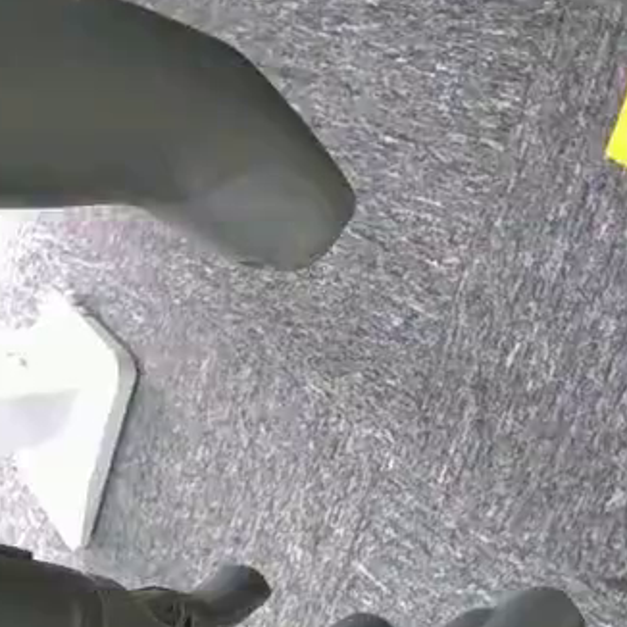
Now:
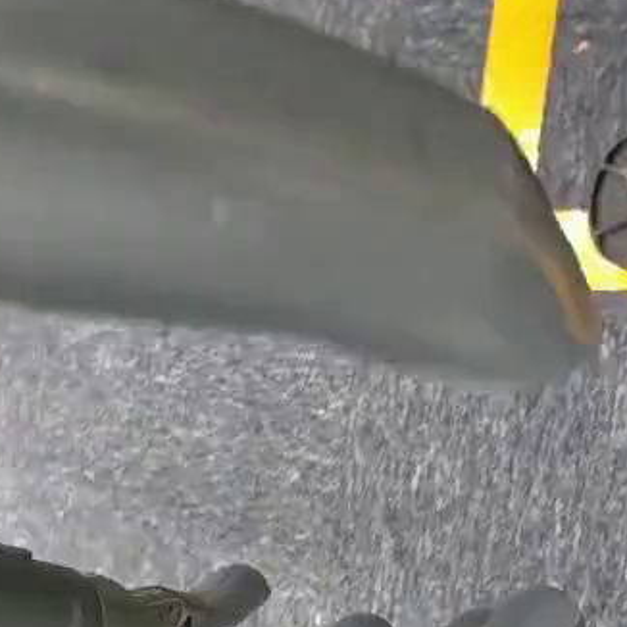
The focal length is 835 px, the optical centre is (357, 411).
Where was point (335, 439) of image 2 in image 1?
[443, 295]
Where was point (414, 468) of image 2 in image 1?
[513, 343]
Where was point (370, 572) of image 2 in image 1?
[448, 432]
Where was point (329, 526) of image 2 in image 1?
[420, 378]
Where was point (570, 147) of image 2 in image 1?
out of view
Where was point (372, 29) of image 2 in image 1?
out of view
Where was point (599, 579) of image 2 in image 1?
out of view
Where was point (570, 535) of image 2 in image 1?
out of view
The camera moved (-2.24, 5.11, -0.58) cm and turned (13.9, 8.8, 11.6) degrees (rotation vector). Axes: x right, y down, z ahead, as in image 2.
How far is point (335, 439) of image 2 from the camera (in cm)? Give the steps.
In image 1: (443, 295)
Lens distortion: small
With the camera's turn undone = (443, 295) rotated by (-13.9, -8.8, -11.6) degrees = (310, 496)
Parallax in y = 496 - 439 = 57 px
Pixels from centre = 496 - 411 = 85 px
Depth = (focal length · move down - pixels from centre · move ahead) / parallax = (835 · 5.11 - 85 · (-0.58)) / 57 = (4266.85 - (-49.3)) / 57 = 4316.15 / 57 = 75.7 cm
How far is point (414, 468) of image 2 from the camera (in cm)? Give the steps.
In image 1: (513, 343)
Lens distortion: small
With the camera's turn undone = (513, 343) rotated by (-13.9, -8.8, -11.6) degrees = (388, 528)
Parallax in y = 528 - 468 = 60 px
Pixels from centre = 528 - 411 = 117 px
Depth = (focal length · move down - pixels from centre · move ahead) / parallax = (835 · 5.11 - 117 · (-0.58)) / 60 = (4266.85 - (-67.86)) / 60 = 4334.71 / 60 = 72.2 cm
